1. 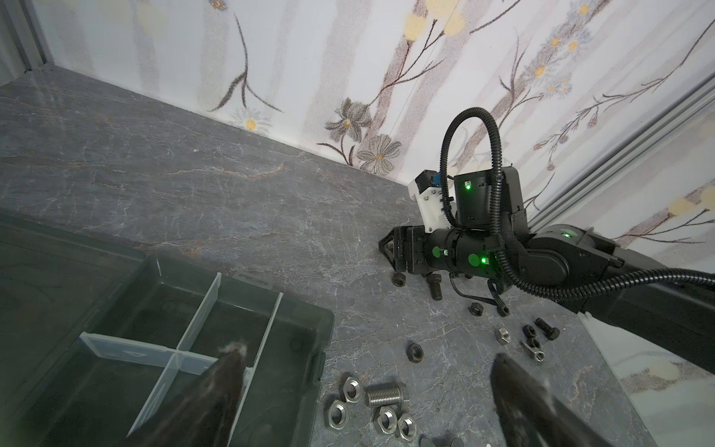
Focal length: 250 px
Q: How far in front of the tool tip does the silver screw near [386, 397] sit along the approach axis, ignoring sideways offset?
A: 11 centimeters.
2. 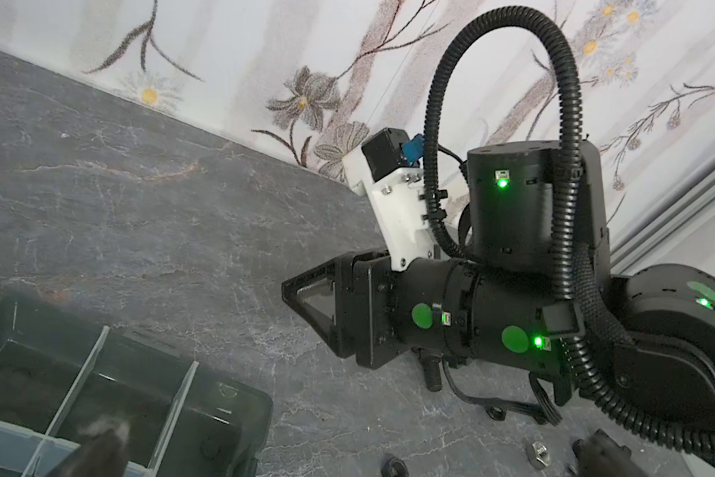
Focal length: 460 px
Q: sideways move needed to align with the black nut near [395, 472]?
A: Right: 5 centimeters.
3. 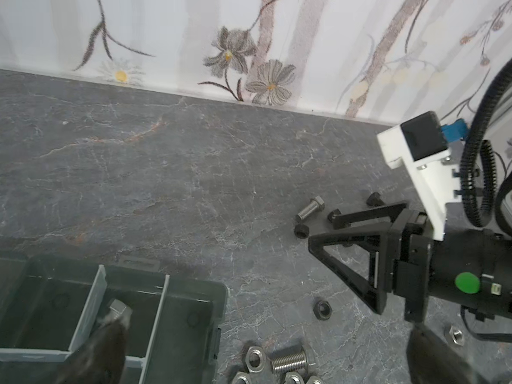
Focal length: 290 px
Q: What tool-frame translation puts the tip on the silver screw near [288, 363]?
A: Right: 3 centimeters; down: 24 centimeters; forward: 14 centimeters.
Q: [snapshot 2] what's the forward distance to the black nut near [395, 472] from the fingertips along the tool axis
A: 20 centimeters.
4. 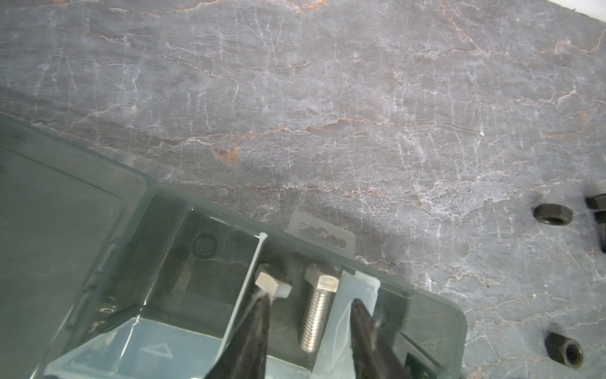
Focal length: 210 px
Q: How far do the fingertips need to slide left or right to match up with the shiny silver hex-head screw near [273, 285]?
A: Left: 2 centimeters.
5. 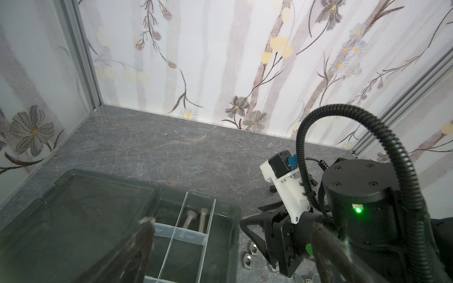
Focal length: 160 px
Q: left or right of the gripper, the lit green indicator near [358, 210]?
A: Right.
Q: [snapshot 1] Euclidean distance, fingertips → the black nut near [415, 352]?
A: 30 centimeters.
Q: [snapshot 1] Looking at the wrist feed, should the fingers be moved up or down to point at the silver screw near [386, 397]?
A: Down.
